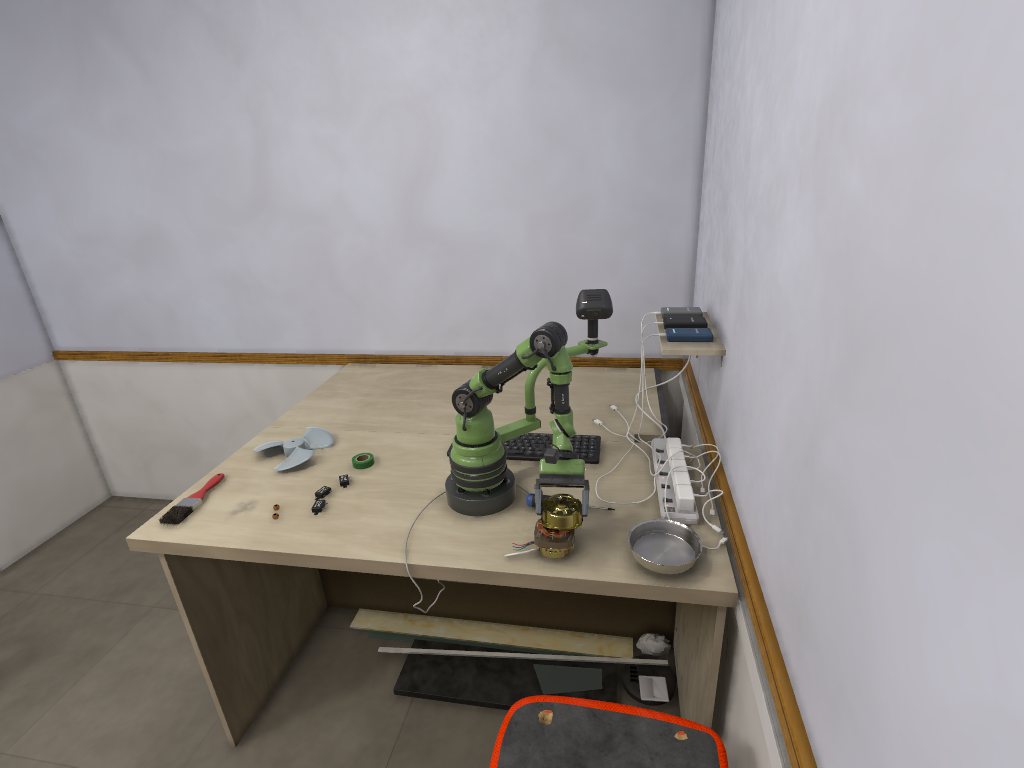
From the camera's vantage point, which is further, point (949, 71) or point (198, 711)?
point (198, 711)

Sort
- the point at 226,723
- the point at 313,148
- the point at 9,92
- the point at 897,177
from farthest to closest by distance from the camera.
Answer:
the point at 9,92, the point at 313,148, the point at 226,723, the point at 897,177

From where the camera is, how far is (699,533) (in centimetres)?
122.0

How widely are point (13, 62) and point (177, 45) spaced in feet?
2.461

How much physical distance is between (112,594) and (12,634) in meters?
0.328

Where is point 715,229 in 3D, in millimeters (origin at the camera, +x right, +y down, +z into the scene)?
(596, -452, 1601)

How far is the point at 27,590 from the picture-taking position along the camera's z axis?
7.751 ft

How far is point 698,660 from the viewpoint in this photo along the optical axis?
1364mm

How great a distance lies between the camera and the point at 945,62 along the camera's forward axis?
0.471 metres

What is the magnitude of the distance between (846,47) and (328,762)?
6.678 feet

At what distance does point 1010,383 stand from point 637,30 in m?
1.770

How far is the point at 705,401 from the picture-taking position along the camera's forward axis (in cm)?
171.3

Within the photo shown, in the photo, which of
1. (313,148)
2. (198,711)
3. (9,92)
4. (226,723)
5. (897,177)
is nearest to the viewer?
(897,177)

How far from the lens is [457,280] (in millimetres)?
2182

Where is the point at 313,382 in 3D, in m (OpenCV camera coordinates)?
(-0.904, -0.007, 2.490)

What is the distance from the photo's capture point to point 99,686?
6.221 feet

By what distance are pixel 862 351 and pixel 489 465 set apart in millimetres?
846

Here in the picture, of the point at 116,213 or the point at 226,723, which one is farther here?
the point at 116,213

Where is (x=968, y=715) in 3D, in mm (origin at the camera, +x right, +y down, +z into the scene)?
(352, 255, 421)

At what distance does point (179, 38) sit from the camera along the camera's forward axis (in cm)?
201.5

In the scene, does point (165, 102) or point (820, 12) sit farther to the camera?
point (165, 102)

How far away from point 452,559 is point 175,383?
211.9 cm

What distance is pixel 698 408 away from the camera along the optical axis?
1734 millimetres
